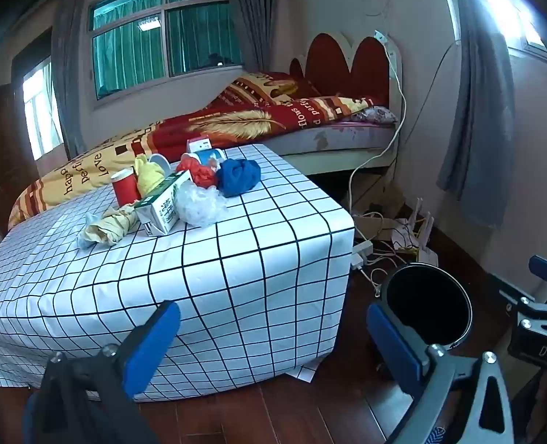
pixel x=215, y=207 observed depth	28.9 centimeters
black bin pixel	x=430, y=306
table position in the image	x=242, y=282
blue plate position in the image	can't see any blue plate
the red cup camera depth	35.5 centimeters
